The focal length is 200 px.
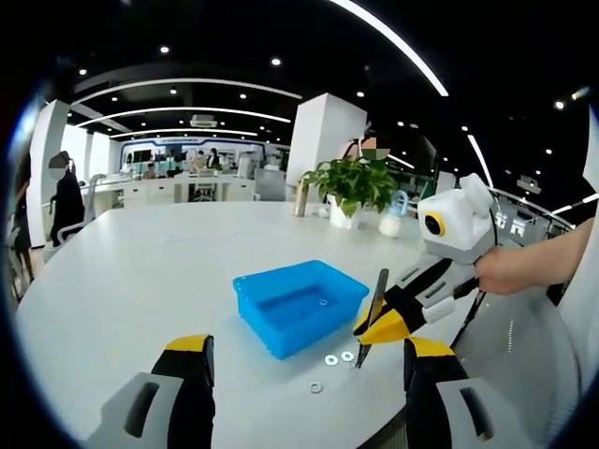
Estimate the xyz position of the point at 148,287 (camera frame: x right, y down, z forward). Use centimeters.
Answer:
(-29.3, 7.9, 25.7)

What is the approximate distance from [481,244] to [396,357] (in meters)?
0.18

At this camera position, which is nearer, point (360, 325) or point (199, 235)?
point (360, 325)

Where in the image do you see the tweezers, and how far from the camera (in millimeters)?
(374,313), 182 millimeters

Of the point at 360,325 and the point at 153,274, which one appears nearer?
the point at 360,325

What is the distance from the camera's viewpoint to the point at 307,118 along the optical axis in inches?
115.01

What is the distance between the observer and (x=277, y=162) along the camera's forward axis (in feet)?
16.33

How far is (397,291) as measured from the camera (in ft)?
0.63

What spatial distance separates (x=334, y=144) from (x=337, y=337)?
3197 mm

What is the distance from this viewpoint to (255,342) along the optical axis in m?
0.22

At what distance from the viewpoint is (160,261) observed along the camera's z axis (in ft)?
1.13

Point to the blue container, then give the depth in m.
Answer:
(298, 303), 0.311 m

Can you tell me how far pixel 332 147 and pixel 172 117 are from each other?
14.562ft

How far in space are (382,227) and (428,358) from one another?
2.628 ft

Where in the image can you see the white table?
[141, 282]

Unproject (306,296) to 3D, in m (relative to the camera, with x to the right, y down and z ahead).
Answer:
(-0.009, 0.091, 0.334)

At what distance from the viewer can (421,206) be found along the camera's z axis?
177 mm

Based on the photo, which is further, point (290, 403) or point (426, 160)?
point (426, 160)

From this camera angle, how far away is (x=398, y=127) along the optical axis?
350.2 cm

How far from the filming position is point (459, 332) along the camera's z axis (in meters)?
0.26
